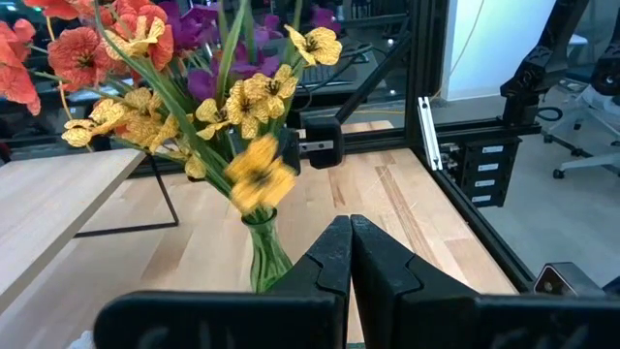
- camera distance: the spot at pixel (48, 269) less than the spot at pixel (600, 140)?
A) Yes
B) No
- A) Yes
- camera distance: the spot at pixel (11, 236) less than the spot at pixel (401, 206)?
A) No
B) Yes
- B) Yes
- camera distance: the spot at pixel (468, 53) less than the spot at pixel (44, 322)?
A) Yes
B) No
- B) No
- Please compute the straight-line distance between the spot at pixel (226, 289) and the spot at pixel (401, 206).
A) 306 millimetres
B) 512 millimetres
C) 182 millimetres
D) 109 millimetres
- A) 306 millimetres
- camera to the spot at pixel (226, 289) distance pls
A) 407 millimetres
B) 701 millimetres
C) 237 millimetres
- A) 407 millimetres
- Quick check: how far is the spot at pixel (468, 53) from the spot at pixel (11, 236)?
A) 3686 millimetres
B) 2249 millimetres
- A) 3686 millimetres
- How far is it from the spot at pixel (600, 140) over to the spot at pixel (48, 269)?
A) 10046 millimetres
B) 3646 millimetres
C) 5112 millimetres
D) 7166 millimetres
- B) 3646 millimetres
